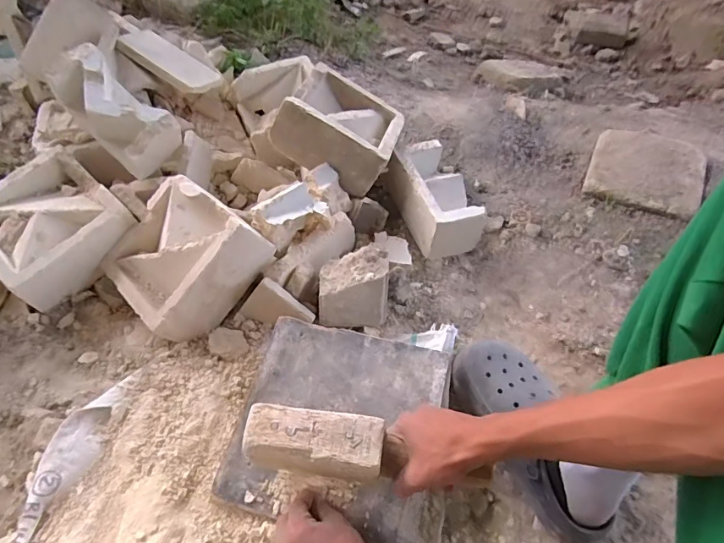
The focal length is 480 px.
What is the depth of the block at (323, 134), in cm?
89.7
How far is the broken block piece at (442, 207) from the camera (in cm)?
88.0
